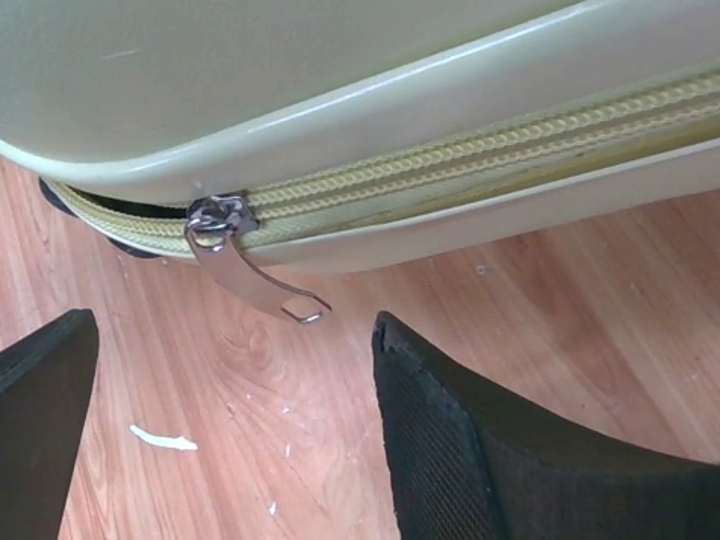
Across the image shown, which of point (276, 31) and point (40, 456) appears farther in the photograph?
point (40, 456)

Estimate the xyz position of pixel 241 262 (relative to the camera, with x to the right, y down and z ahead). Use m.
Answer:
(-0.021, -0.001, 0.113)

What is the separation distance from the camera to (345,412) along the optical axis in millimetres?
231

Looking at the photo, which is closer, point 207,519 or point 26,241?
point 207,519

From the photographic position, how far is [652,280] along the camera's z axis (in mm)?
206

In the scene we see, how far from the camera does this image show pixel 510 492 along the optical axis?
70 mm

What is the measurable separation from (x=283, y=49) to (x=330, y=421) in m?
0.172

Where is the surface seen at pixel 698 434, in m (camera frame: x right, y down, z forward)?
(0.090, 0.045, 0.196)

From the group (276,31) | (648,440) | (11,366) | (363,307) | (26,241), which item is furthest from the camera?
(26,241)

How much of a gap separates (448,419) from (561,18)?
0.052 meters

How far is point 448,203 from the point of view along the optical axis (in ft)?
0.359

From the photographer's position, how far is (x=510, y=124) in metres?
0.098

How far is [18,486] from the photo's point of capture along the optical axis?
0.095 meters

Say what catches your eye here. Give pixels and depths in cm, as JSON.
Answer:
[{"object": "zipper", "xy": [587, 130], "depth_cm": 9.9}]

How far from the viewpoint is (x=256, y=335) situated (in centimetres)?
24.8

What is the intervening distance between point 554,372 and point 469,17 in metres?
0.151

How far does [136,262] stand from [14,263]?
0.260 feet

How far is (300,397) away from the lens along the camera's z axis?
23.8 centimetres
